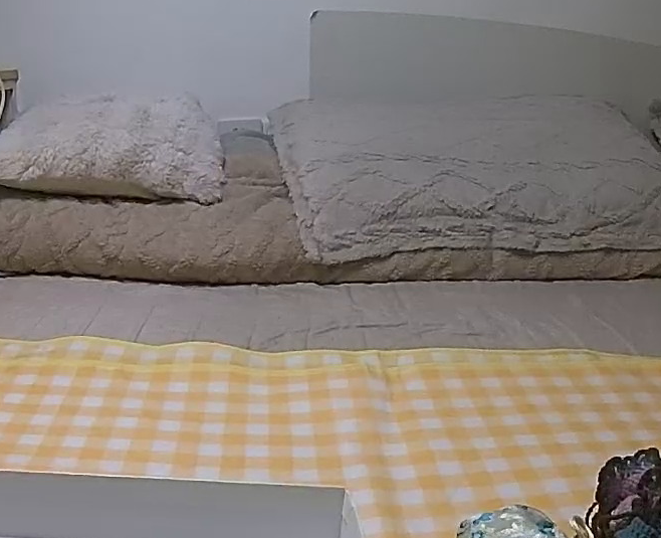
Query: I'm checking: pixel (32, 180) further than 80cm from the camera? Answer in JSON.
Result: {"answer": true}
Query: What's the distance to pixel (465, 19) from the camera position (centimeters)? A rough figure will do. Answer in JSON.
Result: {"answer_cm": 141}
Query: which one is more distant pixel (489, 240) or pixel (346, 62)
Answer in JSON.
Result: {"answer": "pixel (346, 62)"}
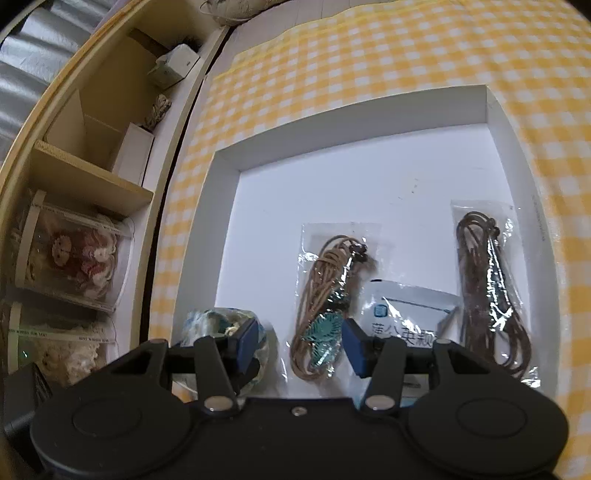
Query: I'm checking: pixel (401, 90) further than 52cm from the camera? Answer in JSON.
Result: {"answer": false}
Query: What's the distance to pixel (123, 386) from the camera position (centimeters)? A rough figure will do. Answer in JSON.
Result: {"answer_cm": 5}
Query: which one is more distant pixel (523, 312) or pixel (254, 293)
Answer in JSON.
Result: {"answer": "pixel (254, 293)"}
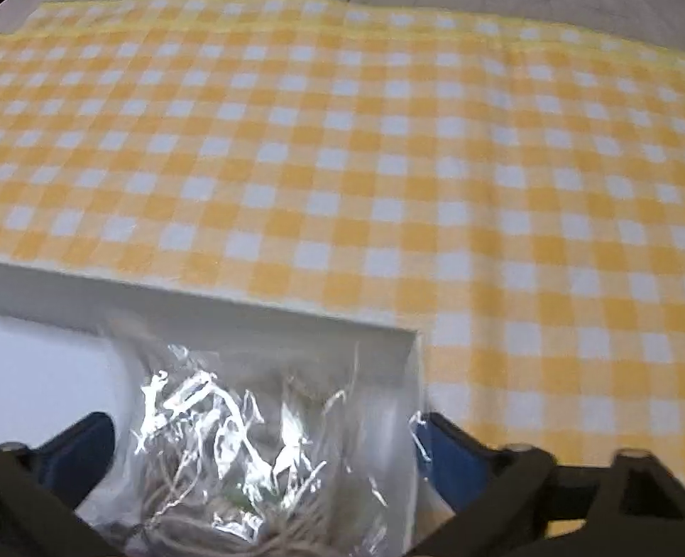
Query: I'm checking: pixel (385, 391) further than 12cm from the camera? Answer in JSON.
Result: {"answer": true}
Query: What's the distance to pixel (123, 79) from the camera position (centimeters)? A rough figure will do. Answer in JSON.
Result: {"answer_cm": 38}
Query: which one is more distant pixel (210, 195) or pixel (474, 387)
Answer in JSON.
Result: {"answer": "pixel (210, 195)"}
